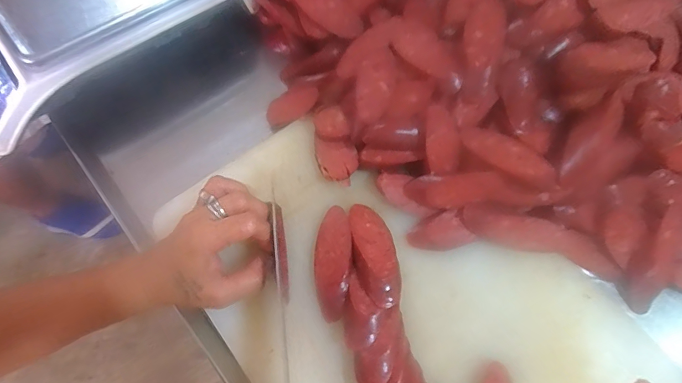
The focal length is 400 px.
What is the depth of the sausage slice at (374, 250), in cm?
35.7
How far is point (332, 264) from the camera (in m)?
0.35
